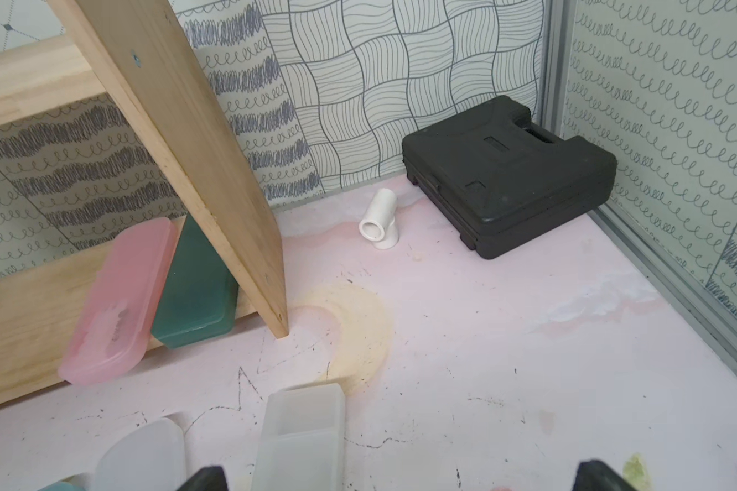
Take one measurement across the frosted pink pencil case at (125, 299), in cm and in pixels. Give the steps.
True size ~ 21.1 cm
Opposite edges: (92, 383), (159, 218)
Apparent size = sqrt((159 - 92)**2 + (383 - 218)**2) = 178 px
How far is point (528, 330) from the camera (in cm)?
37.7
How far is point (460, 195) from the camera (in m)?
0.44
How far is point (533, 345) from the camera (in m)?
0.37
